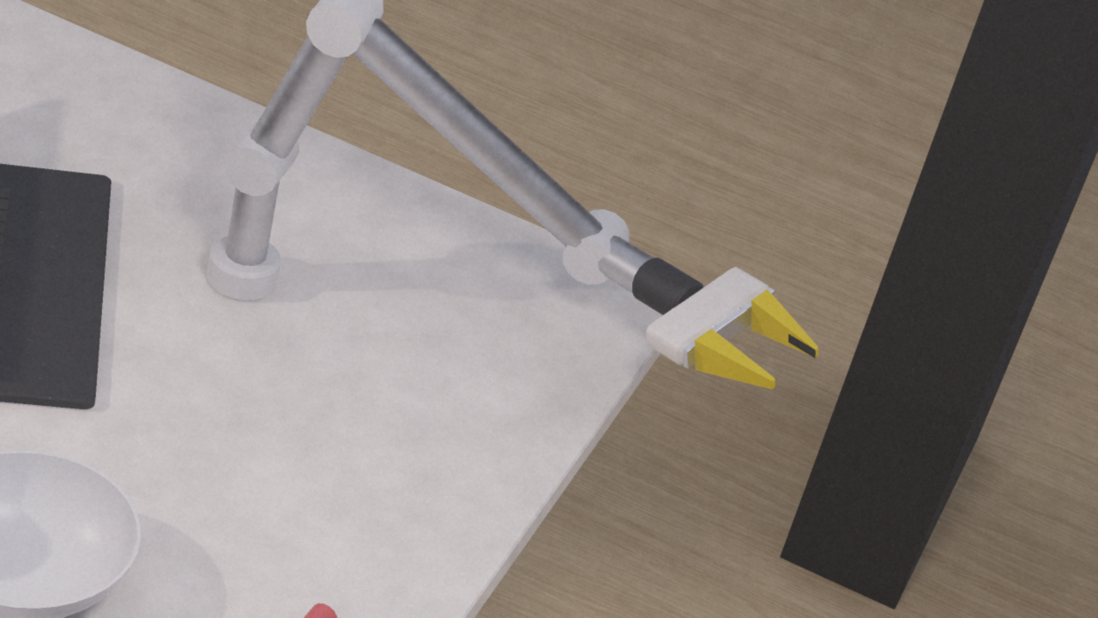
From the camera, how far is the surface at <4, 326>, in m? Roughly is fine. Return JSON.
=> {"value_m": 2.3}
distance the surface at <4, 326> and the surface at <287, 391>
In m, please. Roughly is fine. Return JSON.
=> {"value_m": 0.3}
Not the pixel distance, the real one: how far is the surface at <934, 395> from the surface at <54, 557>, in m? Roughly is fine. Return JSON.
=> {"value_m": 1.3}
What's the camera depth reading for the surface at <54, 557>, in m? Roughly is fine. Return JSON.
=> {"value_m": 2.1}
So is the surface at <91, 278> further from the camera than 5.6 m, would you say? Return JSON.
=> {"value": false}
